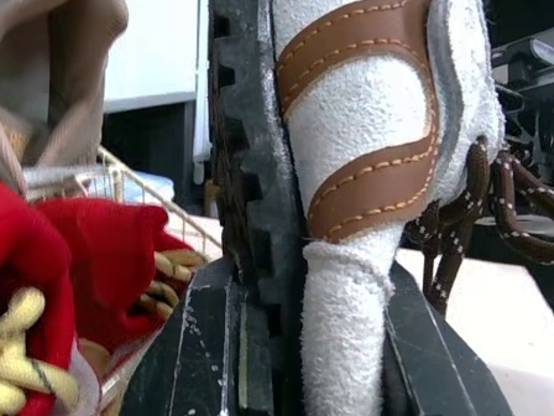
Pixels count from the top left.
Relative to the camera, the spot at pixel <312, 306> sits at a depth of 0.064 meters.
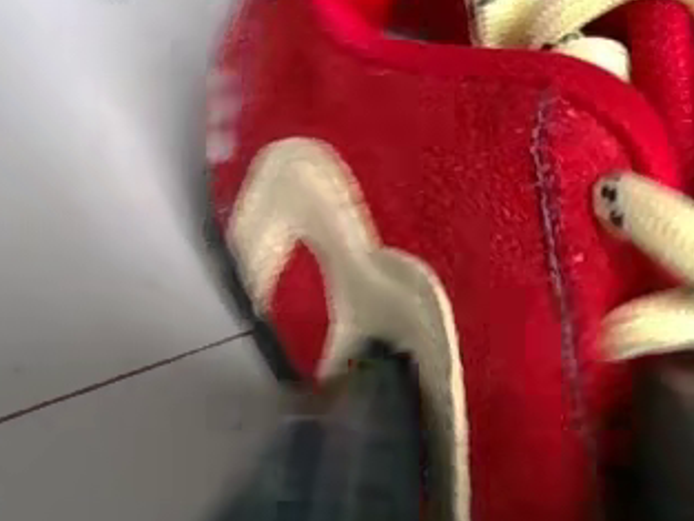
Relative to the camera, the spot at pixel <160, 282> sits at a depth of 0.117 meters.
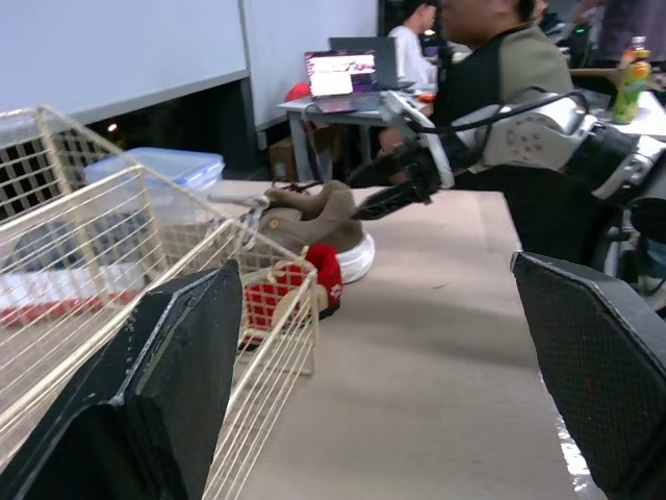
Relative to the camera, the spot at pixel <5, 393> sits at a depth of 0.350 meters.
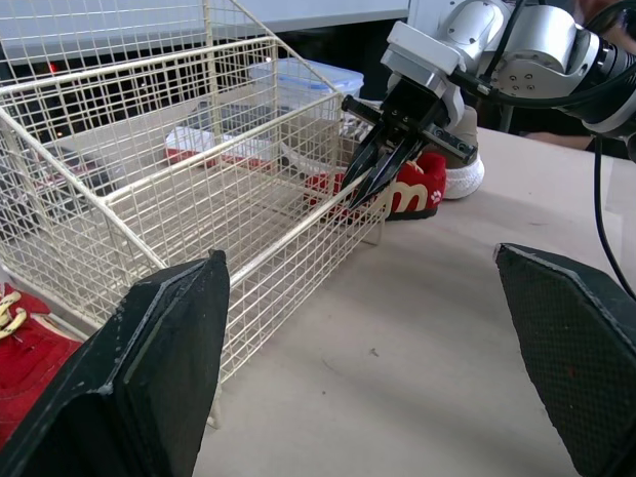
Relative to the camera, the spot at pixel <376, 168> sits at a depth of 0.327 meters.
